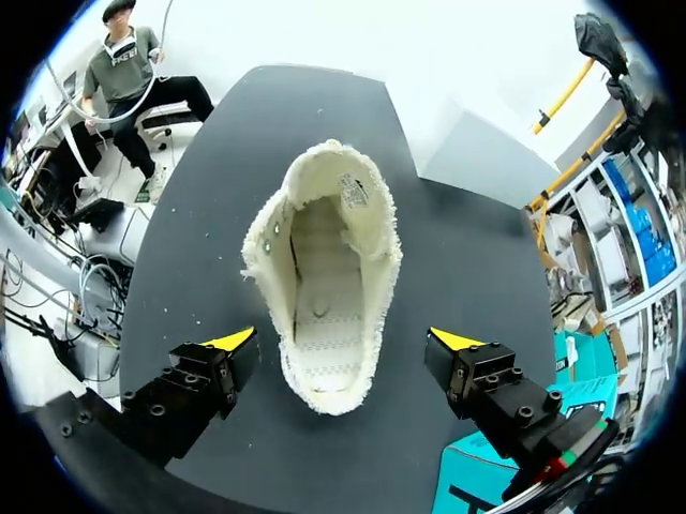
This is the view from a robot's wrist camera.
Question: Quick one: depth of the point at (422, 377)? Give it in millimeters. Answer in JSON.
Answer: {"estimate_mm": 206}

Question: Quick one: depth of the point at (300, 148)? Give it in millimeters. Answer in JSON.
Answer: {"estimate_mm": 299}

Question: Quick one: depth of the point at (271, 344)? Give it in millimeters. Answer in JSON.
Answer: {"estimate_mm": 189}

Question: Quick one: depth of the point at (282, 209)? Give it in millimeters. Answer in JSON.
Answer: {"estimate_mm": 152}

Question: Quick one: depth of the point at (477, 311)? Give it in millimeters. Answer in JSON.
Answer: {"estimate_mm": 257}

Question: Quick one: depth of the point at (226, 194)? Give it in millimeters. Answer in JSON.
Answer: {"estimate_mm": 241}

